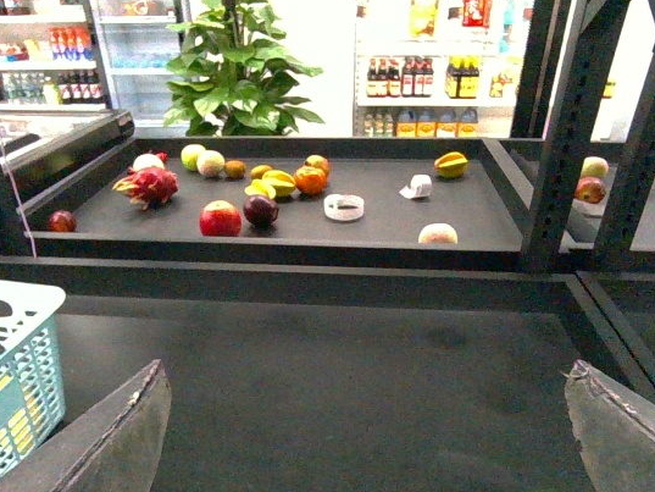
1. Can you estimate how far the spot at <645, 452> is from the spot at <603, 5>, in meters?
approx 0.691 meters
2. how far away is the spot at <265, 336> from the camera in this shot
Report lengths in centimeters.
Somewhere near 79.8 centimeters.
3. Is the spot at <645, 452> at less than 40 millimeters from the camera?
no
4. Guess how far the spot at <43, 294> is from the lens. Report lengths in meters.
0.544 meters or so.
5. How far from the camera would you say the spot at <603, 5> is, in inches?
The spot at <603, 5> sits about 24.1 inches away.
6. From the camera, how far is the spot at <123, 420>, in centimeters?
Looks like 7.7 centimeters.
